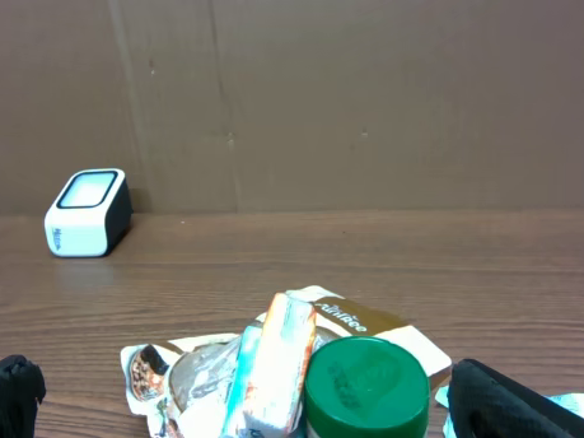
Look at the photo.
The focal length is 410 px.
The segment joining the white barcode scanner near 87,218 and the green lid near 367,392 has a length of 445 millimeters.
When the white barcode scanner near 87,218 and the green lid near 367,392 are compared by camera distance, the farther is the white barcode scanner.
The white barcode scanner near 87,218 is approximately 114 millimeters in width.
